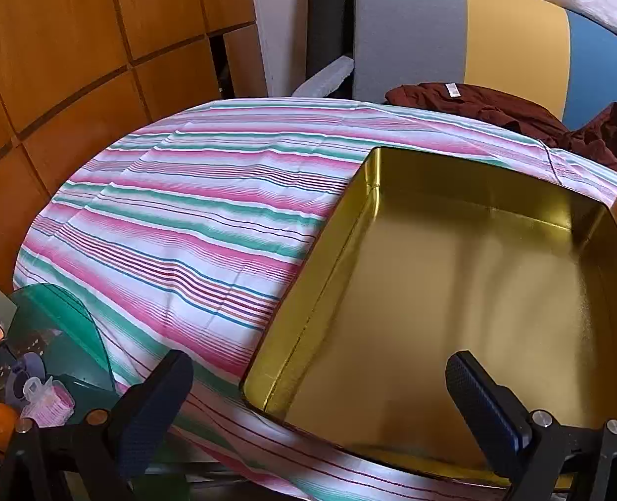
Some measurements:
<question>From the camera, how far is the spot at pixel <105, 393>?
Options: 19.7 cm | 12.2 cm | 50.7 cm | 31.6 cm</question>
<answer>19.7 cm</answer>
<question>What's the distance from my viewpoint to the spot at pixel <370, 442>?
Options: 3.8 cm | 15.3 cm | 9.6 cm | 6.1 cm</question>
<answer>15.3 cm</answer>
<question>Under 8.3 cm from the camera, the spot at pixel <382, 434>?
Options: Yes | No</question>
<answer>No</answer>
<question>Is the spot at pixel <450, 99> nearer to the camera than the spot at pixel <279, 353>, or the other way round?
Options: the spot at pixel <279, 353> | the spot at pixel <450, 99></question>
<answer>the spot at pixel <279, 353></answer>
